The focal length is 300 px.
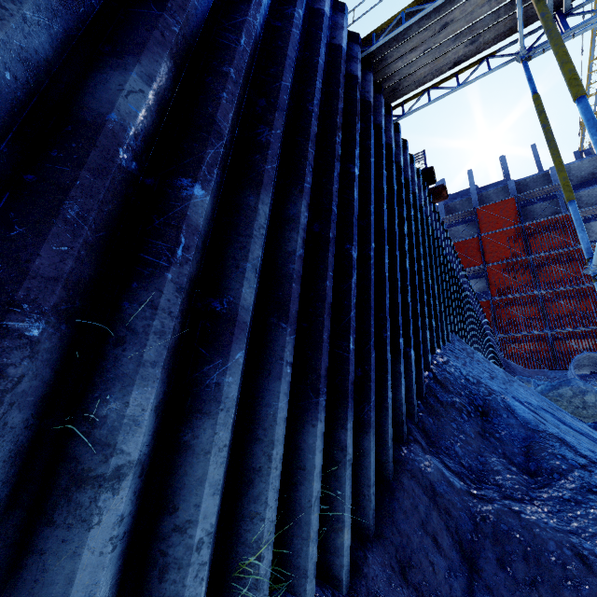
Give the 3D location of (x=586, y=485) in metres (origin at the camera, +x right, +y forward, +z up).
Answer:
(3.28, 3.40, -2.13)

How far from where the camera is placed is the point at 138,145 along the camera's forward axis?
5.29 ft

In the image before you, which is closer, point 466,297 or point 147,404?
point 147,404

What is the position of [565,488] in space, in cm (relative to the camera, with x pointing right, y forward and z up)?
(305, 341, -217)

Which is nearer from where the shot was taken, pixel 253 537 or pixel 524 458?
pixel 253 537

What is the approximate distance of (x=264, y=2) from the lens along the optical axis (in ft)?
9.45

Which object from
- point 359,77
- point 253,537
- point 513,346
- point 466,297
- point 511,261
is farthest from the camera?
point 511,261

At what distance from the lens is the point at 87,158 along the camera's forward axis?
52.8 inches

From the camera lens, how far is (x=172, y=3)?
1.89 metres

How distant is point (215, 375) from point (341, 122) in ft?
12.0

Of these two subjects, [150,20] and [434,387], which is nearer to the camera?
[150,20]

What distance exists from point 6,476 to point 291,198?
2502 millimetres

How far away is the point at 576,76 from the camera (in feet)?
8.84

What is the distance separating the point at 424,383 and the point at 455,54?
593 cm

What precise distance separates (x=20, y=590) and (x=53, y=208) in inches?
54.9

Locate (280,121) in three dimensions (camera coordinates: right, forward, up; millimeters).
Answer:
(-164, 2691, 1594)

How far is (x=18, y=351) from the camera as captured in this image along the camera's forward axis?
1.05 metres

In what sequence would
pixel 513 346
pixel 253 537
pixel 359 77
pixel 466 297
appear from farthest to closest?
pixel 513 346 > pixel 466 297 > pixel 359 77 > pixel 253 537

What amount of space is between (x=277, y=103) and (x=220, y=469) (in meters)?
2.92

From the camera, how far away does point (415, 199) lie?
22.5ft

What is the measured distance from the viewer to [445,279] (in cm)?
827

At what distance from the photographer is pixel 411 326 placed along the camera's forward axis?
4863 mm

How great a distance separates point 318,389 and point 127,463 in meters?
1.51
